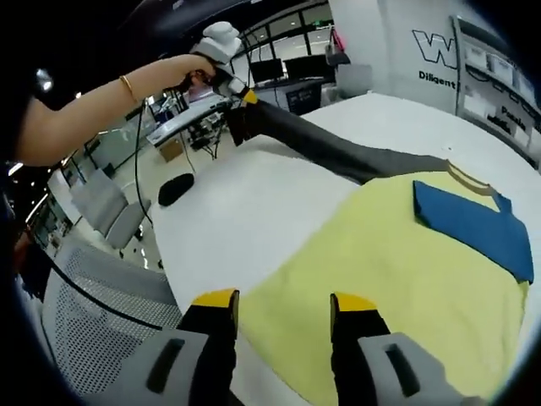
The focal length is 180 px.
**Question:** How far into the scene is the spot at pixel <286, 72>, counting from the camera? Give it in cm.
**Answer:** 297.1 centimeters

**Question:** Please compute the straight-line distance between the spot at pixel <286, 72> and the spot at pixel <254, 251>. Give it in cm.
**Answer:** 411.1 centimeters

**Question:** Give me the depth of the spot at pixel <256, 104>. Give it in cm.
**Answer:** 32.5 centimeters

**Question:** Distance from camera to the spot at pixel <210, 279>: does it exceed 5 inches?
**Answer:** yes

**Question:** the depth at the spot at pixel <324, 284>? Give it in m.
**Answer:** 0.159 meters

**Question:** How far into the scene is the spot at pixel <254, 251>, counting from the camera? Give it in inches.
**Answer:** 8.3 inches

